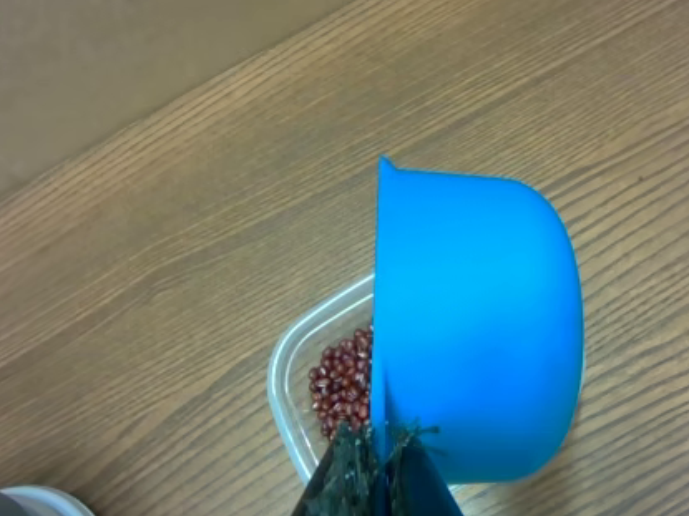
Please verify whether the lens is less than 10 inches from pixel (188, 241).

No

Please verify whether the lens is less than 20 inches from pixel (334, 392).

Yes

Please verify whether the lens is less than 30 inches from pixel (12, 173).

Yes

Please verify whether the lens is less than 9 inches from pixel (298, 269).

No

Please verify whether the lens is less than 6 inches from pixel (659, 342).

No

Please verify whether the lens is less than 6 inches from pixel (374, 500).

Yes

